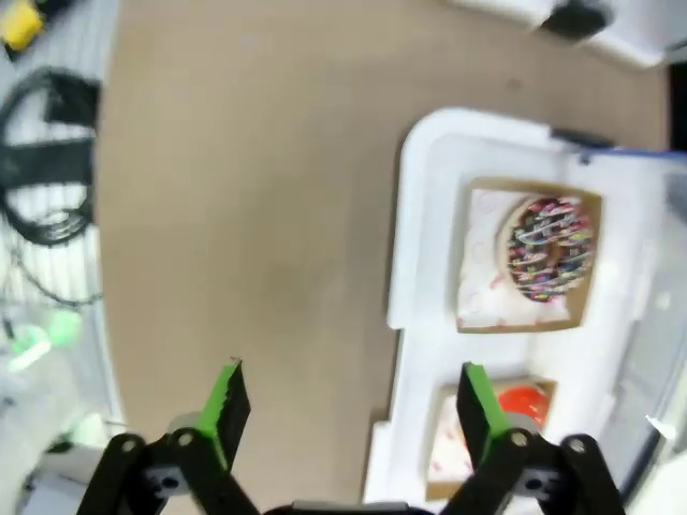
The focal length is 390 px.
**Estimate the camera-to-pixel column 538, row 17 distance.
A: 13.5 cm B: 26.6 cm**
B: 26.6 cm

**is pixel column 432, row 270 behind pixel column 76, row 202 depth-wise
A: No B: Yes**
A: No

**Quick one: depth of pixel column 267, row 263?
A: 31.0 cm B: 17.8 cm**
A: 31.0 cm

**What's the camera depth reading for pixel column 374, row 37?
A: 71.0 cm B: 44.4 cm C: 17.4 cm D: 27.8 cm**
D: 27.8 cm

